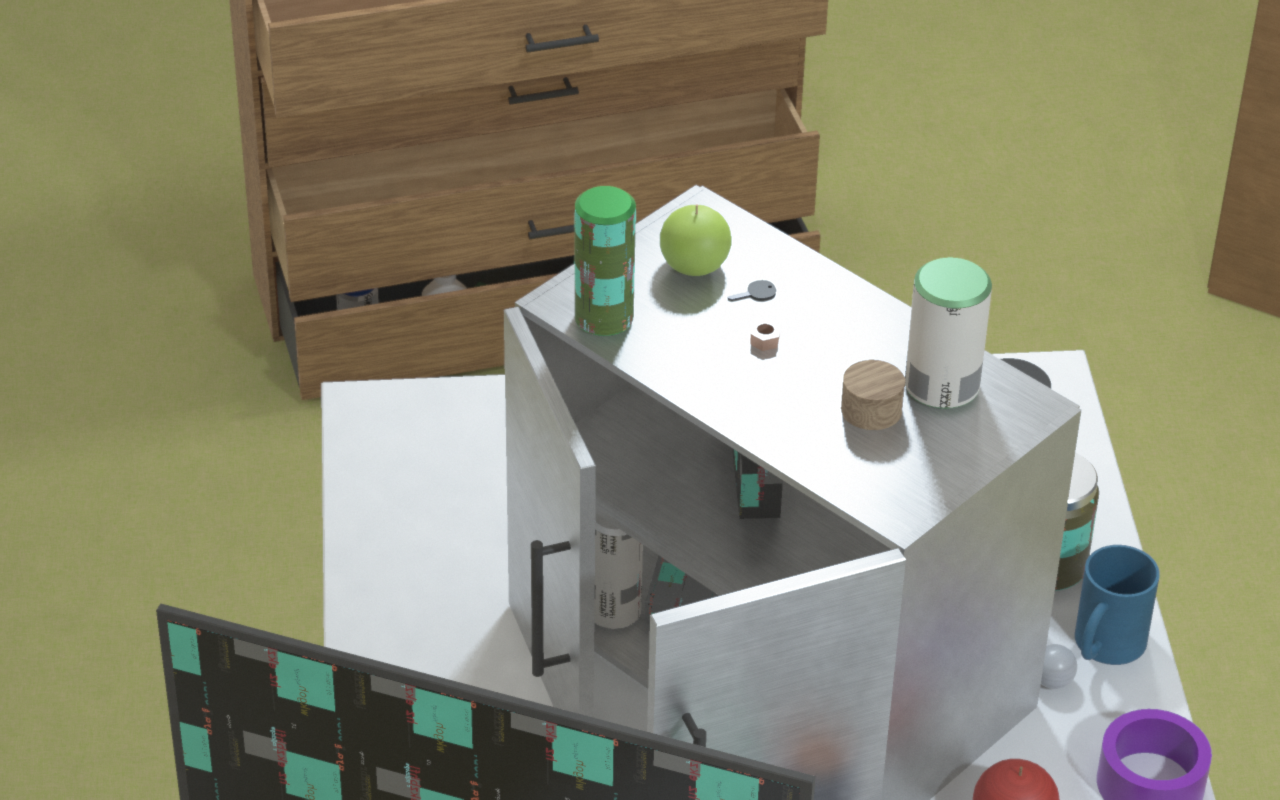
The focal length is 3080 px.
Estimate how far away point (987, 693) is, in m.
2.824
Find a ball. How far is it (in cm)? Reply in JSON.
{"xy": [1058, 667], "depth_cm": 292.0}
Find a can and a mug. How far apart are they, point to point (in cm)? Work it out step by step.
Can: pixel (604, 260), depth ≈ 268.0 cm
Mug: pixel (1116, 604), depth ≈ 292.0 cm
Offset in the image plane ≈ 57.6 cm
Depth offset = 292.0 - 268.0 = 24.0 cm
Distance = √(offset in the image plane² + depth offset²) = √(57.6² + 24.0²) = 62.4 cm
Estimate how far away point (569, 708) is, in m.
2.851
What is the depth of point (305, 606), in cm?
414.9
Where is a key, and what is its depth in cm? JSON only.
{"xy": [757, 291], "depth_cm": 278.8}
